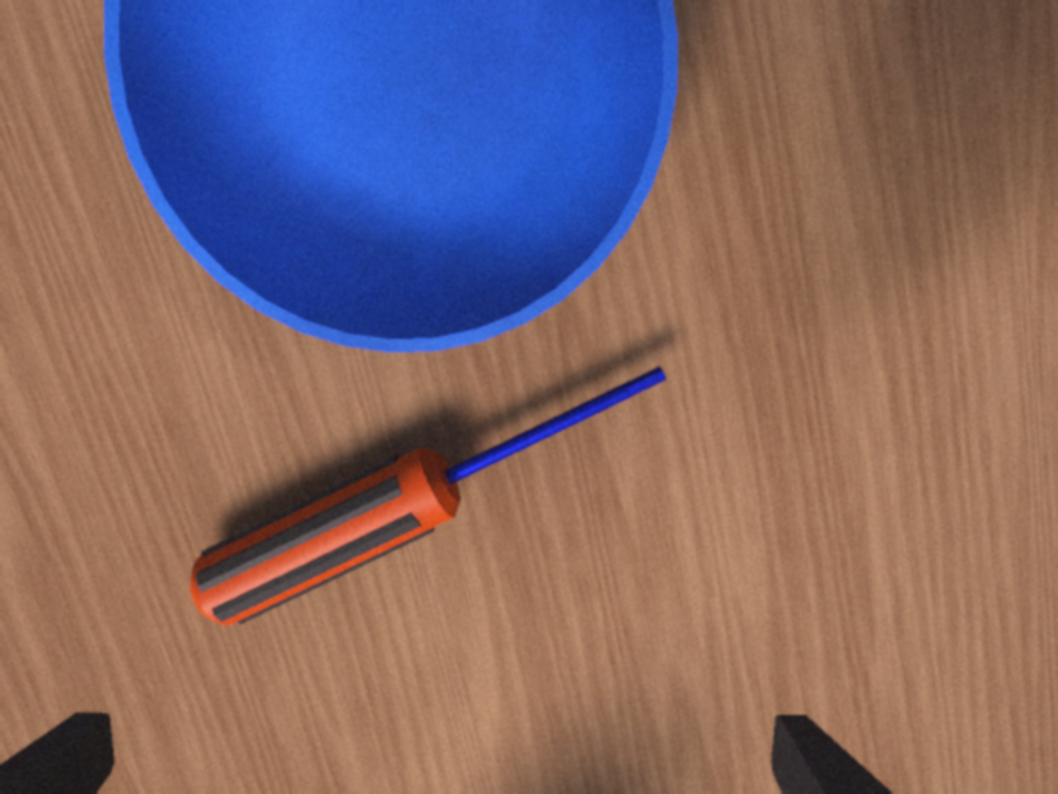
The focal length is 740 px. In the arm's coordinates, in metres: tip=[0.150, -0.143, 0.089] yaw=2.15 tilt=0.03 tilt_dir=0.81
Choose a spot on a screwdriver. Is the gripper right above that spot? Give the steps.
Screwdriver: pixel (357, 521)
Where the gripper would land: (474, 509)
Error right in the picture ≈ -0.028 m
Error up in the picture ≈ 0.005 m
Picture right, in the arm's axes = (cos(yaw), sin(yaw)) = (cos(2.15), sin(2.15)) = (-0.547, 0.837)
Picture up, in the arm's axes = (-sin(yaw), cos(yaw)) = (-0.837, -0.547)
Move = error right × picture right + error up × picture up = -0.028 × (-0.547, 0.837) + 0.005 × (-0.837, -0.547) = (0.011, -0.026) m
New position = tip + move = (0.150, -0.143) + (0.011, -0.026) = (0.161, -0.169) m
Distance to move = √(0.011² + (-0.026)²) = 0.028 m
Lined up (within 0.02 m)? 0.028 ≥ 0.02, so no
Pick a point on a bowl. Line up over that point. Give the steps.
Bowl: pixel (395, 151)
Where the gripper would land: (474, 509)
Error right in the picture ≈ -0.019 m
Error up in the picture ≈ 0.096 m
Picture right, in the arm's axes = (cos(yaw), sin(yaw)) = (cos(2.15), sin(2.15)) = (-0.547, 0.837)
Picture up, in the arm's axes = (-sin(yaw), cos(yaw)) = (-0.837, -0.547)
Move = error right × picture right + error up × picture up = -0.019 × (-0.547, 0.837) + 0.096 × (-0.837, -0.547) = (-0.070, -0.068) m
New position = tip + move = (0.150, -0.143) + (-0.070, -0.068) = (0.080, -0.211) m
Distance to move = √((-0.070)² + (-0.068)²) = 0.098 m
Lined up before moving (within 0.02 m)? 0.098 ≥ 0.02, so no
